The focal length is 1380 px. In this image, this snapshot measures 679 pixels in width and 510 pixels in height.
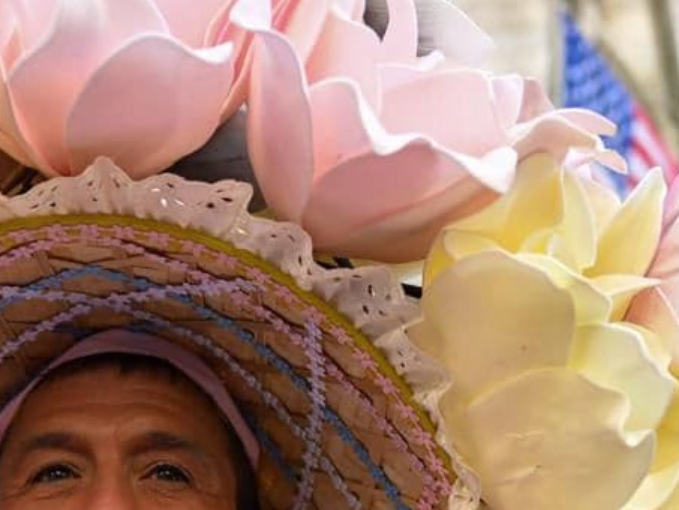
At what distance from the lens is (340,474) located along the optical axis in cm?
212

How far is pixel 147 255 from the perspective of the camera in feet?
5.86

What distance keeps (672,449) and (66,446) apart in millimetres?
893

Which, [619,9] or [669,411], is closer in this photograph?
[669,411]

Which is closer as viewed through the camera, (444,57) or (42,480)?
(444,57)

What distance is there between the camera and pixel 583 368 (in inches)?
60.8

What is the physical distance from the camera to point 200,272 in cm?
183

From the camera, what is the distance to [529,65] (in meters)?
9.29

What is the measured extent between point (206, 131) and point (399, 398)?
425 mm

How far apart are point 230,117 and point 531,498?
568 millimetres

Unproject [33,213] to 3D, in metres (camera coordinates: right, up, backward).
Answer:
(-0.37, 0.05, -1.64)

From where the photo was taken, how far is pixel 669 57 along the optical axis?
9.91 meters

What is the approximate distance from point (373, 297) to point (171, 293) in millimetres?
357

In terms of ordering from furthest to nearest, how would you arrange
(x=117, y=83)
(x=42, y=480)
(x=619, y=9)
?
(x=619, y=9)
(x=42, y=480)
(x=117, y=83)

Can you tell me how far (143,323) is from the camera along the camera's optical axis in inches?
83.1

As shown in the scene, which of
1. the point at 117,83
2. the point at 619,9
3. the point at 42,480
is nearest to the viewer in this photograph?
the point at 117,83

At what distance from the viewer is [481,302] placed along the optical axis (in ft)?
5.18

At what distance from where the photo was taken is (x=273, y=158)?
1582mm

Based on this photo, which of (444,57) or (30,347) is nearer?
(444,57)

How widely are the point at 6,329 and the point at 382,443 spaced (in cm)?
59

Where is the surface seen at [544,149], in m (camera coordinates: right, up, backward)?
(0.23, 0.12, -1.62)

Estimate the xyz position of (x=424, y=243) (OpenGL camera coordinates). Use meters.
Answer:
(0.10, 0.01, -1.68)

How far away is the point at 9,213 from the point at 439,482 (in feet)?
2.21
